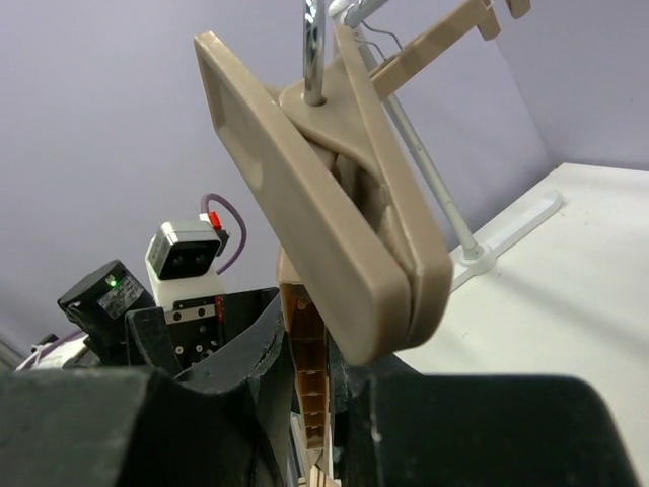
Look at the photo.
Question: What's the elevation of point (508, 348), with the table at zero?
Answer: about 0.0 cm

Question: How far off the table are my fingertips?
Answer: about 36.5 cm

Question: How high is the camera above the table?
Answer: about 42.8 cm

